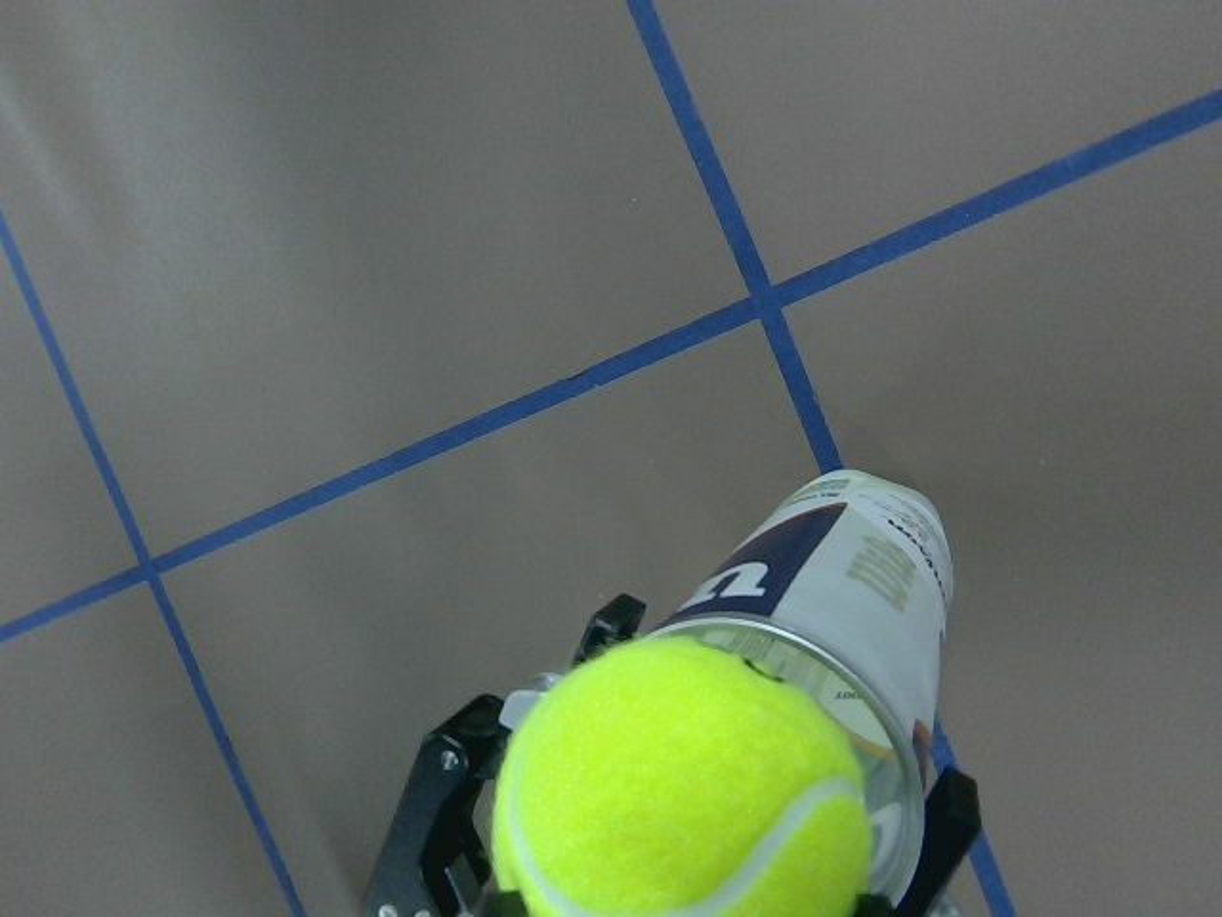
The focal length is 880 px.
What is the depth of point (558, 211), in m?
0.398
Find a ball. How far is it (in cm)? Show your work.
Position in the image: (676, 784)
Opposite edges: (499, 776), (860, 776)
Span in the image = 860 − 499 = 361 px
Actual span ≈ 6.0 cm
Distance from the camera = focal length × actual span ÷ span in the image = 880 × 6.0 ÷ 361 = 14.6 cm
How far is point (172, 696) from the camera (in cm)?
54.0
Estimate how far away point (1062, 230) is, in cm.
33.2
